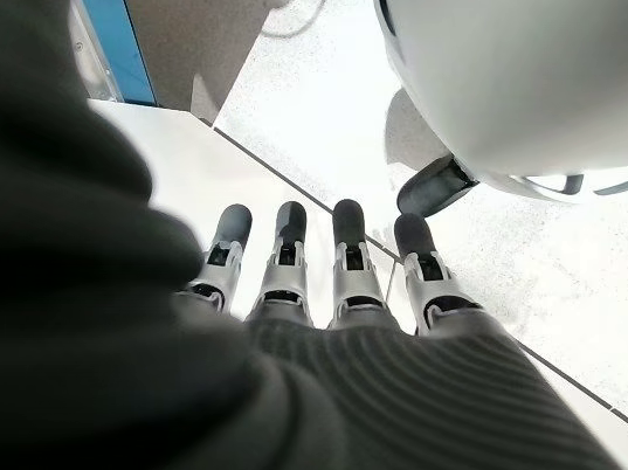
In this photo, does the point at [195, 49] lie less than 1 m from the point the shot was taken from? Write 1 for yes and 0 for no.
1
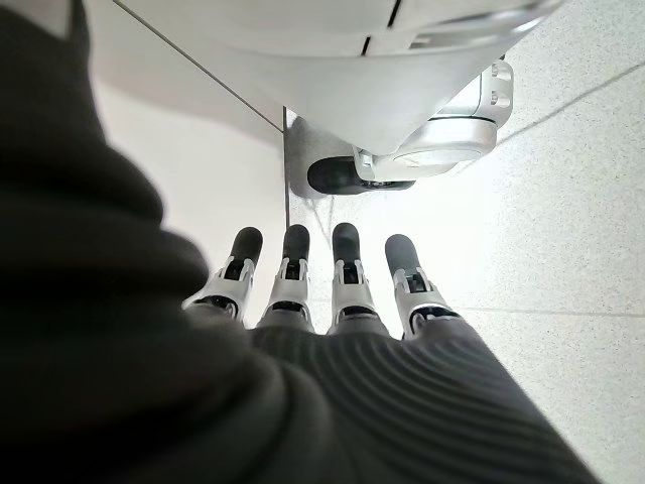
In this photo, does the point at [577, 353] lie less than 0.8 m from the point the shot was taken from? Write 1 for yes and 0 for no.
1
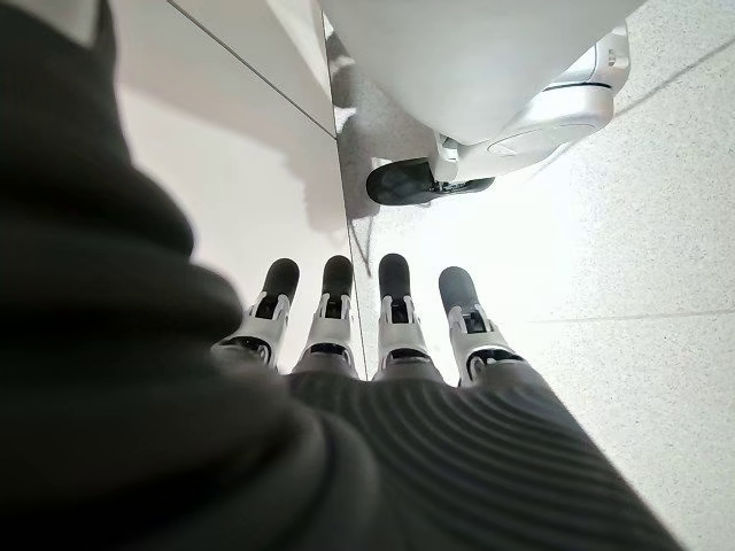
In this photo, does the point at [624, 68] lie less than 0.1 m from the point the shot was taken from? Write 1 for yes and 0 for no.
0
